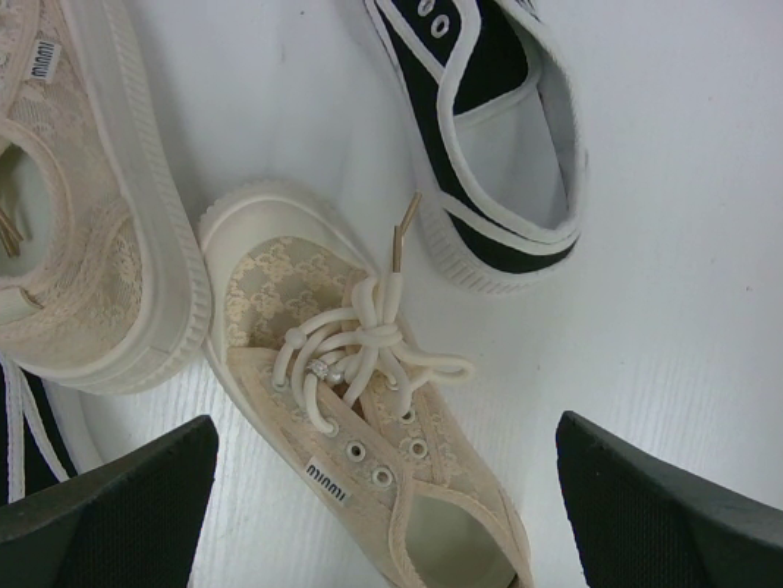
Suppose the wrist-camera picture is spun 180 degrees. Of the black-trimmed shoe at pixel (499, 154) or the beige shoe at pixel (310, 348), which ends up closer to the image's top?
the beige shoe

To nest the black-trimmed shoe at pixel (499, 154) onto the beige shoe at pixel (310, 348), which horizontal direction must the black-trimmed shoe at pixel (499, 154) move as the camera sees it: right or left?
left

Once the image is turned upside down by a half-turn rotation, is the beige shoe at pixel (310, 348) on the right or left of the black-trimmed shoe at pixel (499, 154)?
right

